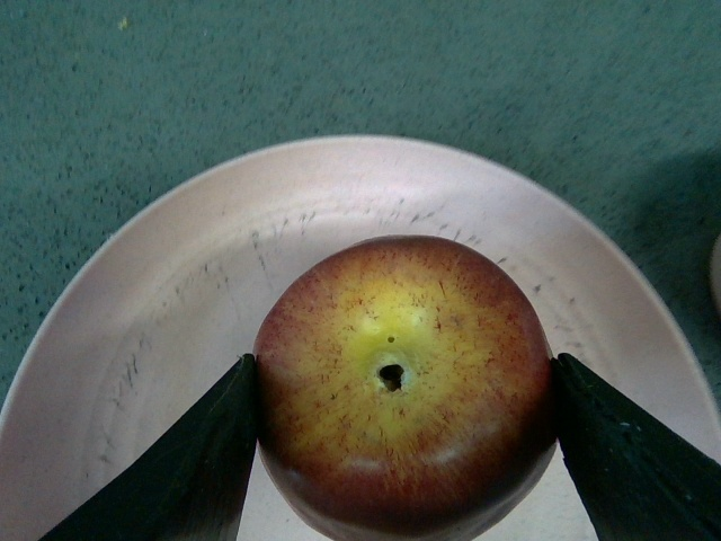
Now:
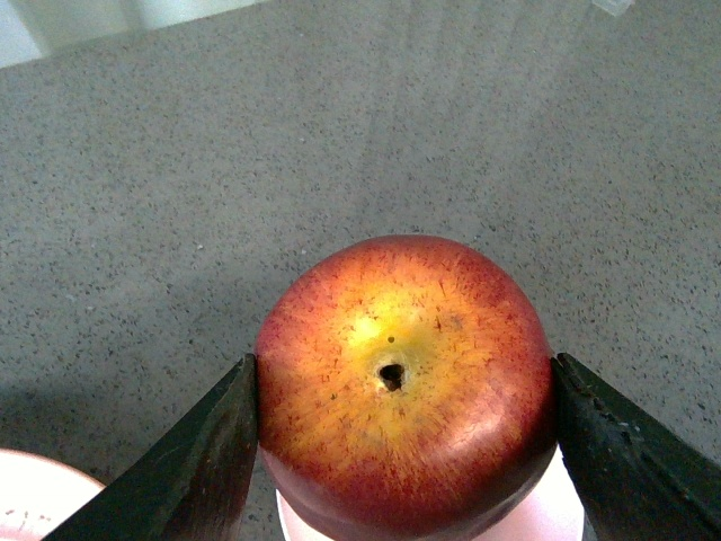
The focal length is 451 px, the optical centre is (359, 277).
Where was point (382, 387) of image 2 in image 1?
moved
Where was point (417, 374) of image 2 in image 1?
moved
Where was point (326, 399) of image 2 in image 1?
moved
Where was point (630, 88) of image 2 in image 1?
out of view
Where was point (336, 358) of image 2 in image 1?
moved
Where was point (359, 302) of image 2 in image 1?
moved
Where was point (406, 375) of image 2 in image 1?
moved
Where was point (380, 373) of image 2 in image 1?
moved
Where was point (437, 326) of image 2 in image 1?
moved
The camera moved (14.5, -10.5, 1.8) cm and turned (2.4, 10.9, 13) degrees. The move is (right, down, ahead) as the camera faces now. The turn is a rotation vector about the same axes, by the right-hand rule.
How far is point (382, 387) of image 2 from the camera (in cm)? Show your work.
In image 1: it moved, so can't triangulate
Estimated depth ≈ 8.7 cm
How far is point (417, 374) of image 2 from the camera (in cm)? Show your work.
In image 1: it moved, so can't triangulate
Estimated depth ≈ 8.7 cm
